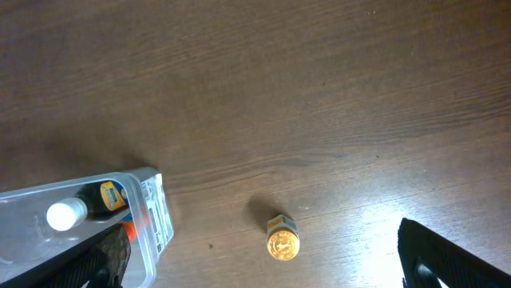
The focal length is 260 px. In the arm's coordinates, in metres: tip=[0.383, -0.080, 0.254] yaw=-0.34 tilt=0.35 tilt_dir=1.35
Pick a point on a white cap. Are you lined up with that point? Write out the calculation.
White cap: pixel (66, 214)
Where the gripper would land: (262, 154)
Offset right in the picture ≈ -0.193 m
Offset up in the picture ≈ -0.050 m
Picture right, in the arm's axes = (cos(yaw), sin(yaw)) = (cos(-0.34), sin(-0.34)) = (0.943, -0.333)
Picture up, in the arm's axes = (-sin(yaw), cos(yaw)) = (0.333, 0.943)
Move = offset right × picture right + offset up × picture up = -0.193 × (0.943, -0.333) + (-0.050) × (0.333, 0.943) = (-0.199, 0.017) m
Goal = tip + move = (0.383, -0.080) + (-0.199, 0.017) = (0.184, -0.063) m
Length of the move = √((-0.199)² + 0.017²) = 0.200 m
Lined up (within 0.02 m)? 0.200 ≥ 0.02, so no
